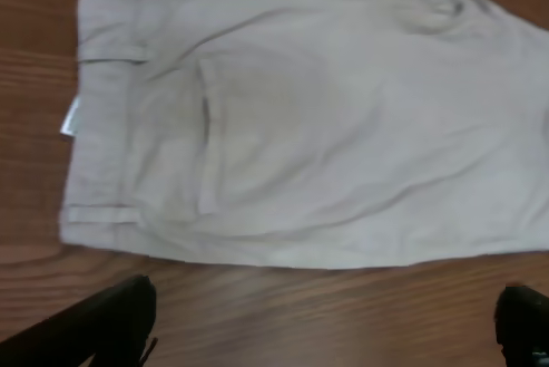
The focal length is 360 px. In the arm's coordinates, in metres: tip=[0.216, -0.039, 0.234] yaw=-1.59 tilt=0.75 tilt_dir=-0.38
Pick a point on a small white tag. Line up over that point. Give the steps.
Small white tag: at (68, 128)
Where the gripper would land: (243, 266)
Offset right in the image ≈ -0.147 m
Offset up in the image ≈ 0.109 m
Image right, in the arm's axes = (cos(yaw), sin(yaw)) = (cos(-1.59), sin(-1.59)) = (-0.019, -1.000)
Image up, in the arm's axes = (-sin(yaw), cos(yaw)) = (1.000, -0.019)
Move = offset right × image right + offset up × image up = -0.147 × (-0.019, -1.000) + 0.109 × (1.000, -0.019) = (0.112, 0.145) m
Target = tip + move = (0.216, -0.039) + (0.112, 0.145) = (0.328, 0.106) m
Distance to move = √(0.112² + 0.145²) = 0.183 m
Already lined up (within 0.02 m)? 0.183 ≥ 0.02, so no
